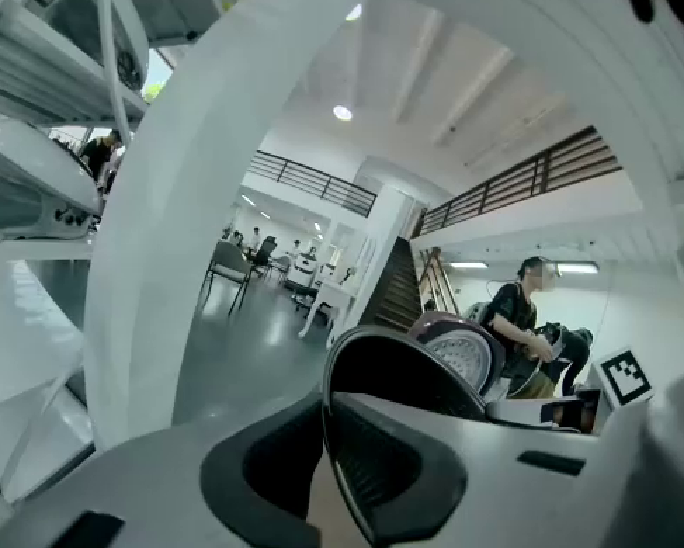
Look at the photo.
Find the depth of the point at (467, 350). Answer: 36.6 cm
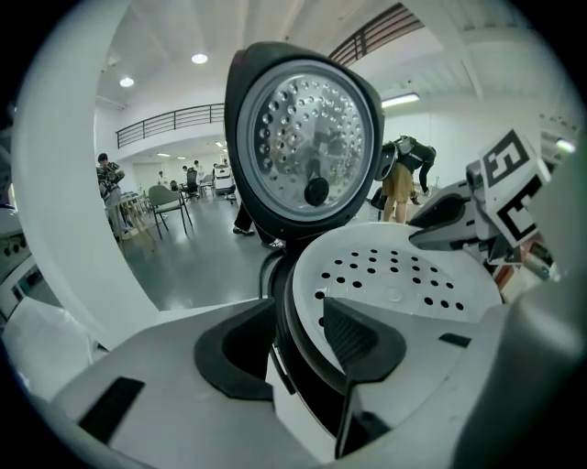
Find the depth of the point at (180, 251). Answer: 146.7 cm
